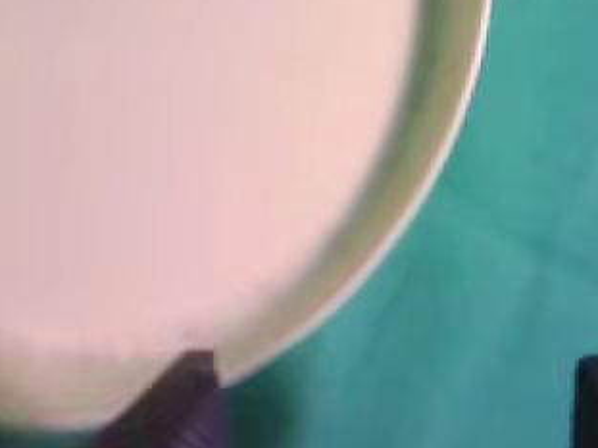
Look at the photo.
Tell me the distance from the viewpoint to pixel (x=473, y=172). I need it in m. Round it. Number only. 0.23
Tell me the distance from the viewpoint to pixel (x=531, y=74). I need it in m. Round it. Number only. 0.23
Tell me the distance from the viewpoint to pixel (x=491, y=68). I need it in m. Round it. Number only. 0.23
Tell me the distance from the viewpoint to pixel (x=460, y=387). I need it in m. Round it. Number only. 0.23
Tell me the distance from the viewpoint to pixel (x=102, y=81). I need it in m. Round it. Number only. 0.23
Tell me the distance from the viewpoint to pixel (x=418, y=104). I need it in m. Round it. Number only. 0.22
